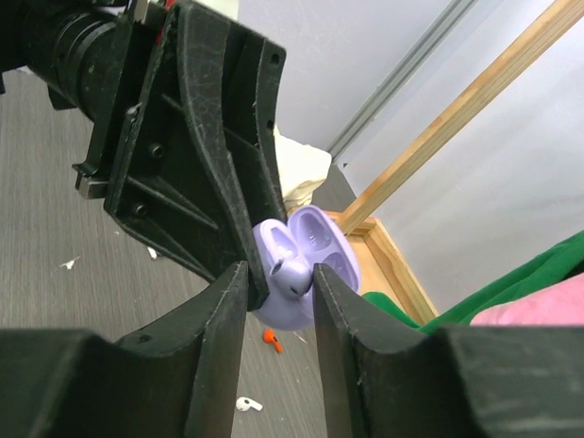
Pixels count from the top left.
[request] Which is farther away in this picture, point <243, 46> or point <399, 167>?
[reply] point <399, 167>
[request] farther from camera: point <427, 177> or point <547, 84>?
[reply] point <427, 177>
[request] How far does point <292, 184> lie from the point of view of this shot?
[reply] roughly 576 mm
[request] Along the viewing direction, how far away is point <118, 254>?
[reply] roughly 417 mm
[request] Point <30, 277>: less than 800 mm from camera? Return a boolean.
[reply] true
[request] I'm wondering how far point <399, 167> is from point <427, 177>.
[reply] roughly 245 mm
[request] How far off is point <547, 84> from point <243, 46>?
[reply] roughly 654 mm
